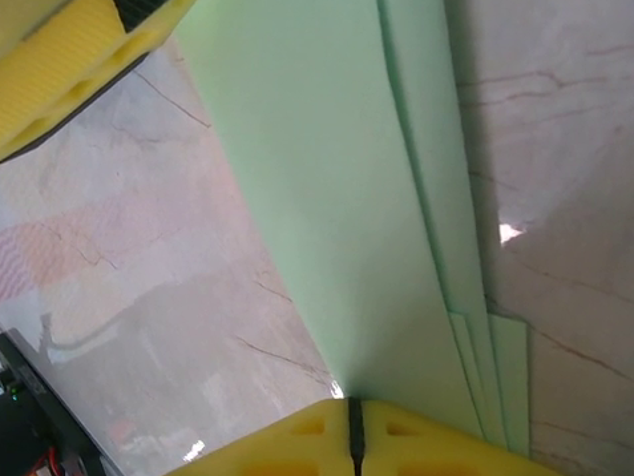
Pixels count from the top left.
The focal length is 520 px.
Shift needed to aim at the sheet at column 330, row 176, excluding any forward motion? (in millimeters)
5 left / 46 up
